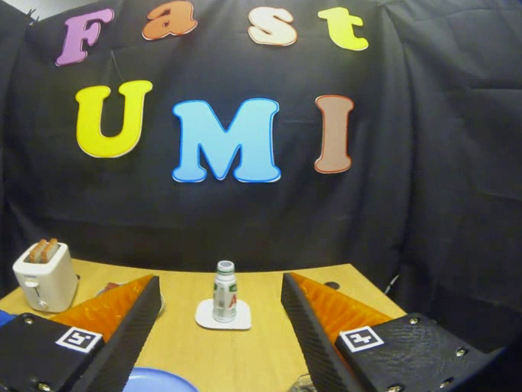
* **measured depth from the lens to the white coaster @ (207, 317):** 561 millimetres
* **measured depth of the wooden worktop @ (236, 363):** 407 millimetres
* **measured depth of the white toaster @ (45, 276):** 390 millimetres
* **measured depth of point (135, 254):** 806 millimetres
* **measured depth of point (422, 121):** 787 millimetres
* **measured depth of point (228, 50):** 733 millimetres
